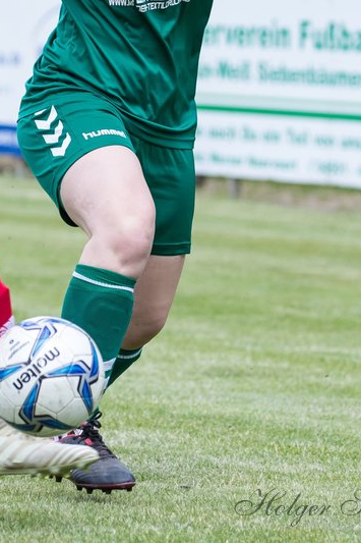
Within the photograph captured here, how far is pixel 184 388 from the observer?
14324 millimetres

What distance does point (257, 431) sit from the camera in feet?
40.8

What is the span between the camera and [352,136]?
94.0 feet

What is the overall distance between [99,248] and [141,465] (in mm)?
1530

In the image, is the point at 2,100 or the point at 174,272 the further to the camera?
the point at 2,100

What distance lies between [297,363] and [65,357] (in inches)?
257

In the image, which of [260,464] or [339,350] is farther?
[339,350]

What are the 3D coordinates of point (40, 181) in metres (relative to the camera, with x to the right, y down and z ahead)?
(-0.40, -0.26, 10.73)

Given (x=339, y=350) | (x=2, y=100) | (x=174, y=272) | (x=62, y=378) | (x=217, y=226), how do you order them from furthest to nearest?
1. (x=2, y=100)
2. (x=217, y=226)
3. (x=339, y=350)
4. (x=174, y=272)
5. (x=62, y=378)

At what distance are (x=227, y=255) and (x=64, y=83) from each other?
44.3 feet

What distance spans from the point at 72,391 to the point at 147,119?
160 centimetres

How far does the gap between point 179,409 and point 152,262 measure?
7.93 feet

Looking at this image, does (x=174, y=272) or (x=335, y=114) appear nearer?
(x=174, y=272)

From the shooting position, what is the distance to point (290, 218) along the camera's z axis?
28.7m

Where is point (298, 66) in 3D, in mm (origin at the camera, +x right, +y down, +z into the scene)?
(916, -1586, 29104)

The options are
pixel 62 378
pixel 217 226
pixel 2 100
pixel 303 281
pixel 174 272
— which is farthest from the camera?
pixel 2 100

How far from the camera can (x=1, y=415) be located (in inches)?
363

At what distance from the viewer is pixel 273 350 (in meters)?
16.5

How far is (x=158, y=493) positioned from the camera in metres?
10.3

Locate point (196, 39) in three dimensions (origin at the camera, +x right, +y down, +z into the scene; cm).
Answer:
(5, -67, 1088)

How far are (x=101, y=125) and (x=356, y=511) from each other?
1288mm

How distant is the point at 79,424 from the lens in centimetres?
940

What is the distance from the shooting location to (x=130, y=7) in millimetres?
10570
